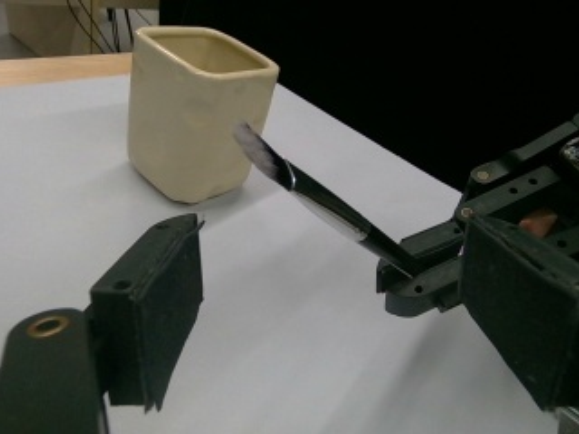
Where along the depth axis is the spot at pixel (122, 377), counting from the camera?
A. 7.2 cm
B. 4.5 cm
A. 7.2 cm

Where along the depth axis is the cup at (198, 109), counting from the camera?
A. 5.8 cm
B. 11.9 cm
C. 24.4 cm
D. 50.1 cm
C. 24.4 cm

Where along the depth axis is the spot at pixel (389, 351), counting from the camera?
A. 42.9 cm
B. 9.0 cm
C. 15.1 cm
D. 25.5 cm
D. 25.5 cm

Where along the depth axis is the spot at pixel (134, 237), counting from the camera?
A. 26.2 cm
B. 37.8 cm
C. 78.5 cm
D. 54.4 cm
A. 26.2 cm

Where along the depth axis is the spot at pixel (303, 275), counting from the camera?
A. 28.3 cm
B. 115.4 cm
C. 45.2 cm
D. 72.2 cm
A. 28.3 cm

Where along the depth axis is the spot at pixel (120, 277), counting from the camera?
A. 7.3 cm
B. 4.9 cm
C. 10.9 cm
A. 7.3 cm

